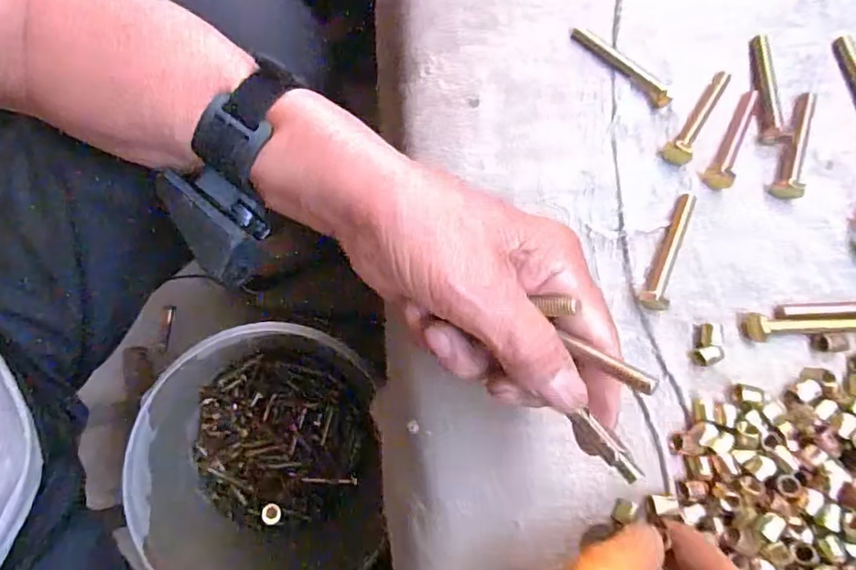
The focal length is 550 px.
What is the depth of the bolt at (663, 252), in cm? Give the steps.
Endpoints: (682, 194), (651, 311)
Actual size ≈ 6.3 cm
Size in the image = √((682 − 651)² + (311 − 194)²) = 121 px
Depth = focal length × actual size / size in the image = 550 × 6.3 / 121 = 28.6 cm
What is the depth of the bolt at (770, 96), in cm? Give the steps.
Endpoints: (757, 34), (775, 144)
Actual size ≈ 6.2 cm
Size in the image = √((775 − 757)² + (144 − 34)²) = 111 px
Depth = focal length × actual size / size in the image = 550 × 6.2 / 111 = 30.7 cm
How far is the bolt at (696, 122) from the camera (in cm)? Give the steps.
Endpoints: (730, 75), (666, 163)
Actual size ≈ 5.9 cm
Size in the image = √((730 − 666)² + (163 − 75)²) = 109 px
Depth = focal length × actual size / size in the image = 550 × 5.9 / 109 = 29.8 cm
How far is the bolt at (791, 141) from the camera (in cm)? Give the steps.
Endpoints: (813, 94), (782, 200)
Actual size ≈ 6.0 cm
Size in the image = √((813 − 782)² + (200 − 94)²) = 110 px
Depth = focal length × actual size / size in the image = 550 × 6.0 / 110 = 30.0 cm
